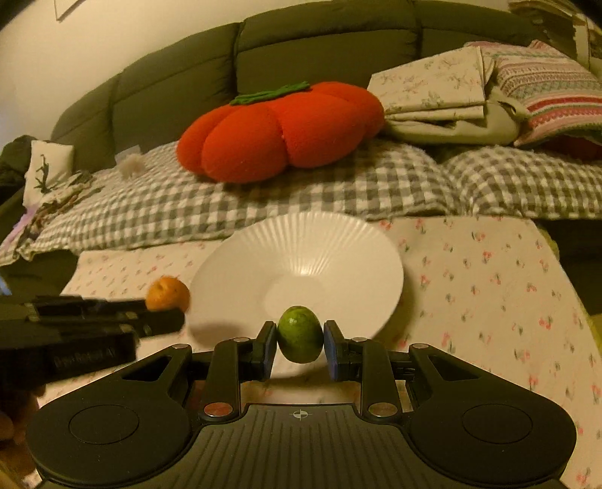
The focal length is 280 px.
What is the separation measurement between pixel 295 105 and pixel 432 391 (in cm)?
38.9

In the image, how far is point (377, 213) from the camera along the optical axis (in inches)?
13.67

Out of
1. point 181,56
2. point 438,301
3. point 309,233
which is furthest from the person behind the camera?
point 181,56

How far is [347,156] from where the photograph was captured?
42.0 cm

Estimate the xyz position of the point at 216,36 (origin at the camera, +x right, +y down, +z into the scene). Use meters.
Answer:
(-0.303, -0.795, 0.729)

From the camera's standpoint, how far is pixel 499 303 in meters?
0.23

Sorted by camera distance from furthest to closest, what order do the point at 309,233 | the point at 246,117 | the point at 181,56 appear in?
1. the point at 181,56
2. the point at 246,117
3. the point at 309,233

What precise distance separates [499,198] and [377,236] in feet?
0.67

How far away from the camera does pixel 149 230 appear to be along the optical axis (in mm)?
424

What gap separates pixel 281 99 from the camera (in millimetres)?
380

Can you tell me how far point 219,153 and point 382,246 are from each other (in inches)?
9.81

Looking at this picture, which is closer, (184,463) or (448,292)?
(184,463)

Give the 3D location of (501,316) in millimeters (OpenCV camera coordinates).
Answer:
(192, 54, 217)

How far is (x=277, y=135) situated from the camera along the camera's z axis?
0.35m

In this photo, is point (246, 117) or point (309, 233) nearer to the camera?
point (309, 233)

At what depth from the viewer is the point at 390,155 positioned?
16.58 inches

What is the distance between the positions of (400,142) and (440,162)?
8.9 cm

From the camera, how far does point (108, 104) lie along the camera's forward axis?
845 millimetres

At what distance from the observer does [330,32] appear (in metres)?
0.63

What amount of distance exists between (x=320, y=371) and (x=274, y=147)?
0.909 feet

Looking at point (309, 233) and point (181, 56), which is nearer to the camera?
point (309, 233)

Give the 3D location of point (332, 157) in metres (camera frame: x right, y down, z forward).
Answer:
(0.042, -0.142, 0.368)

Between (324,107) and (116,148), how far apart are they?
100.4cm
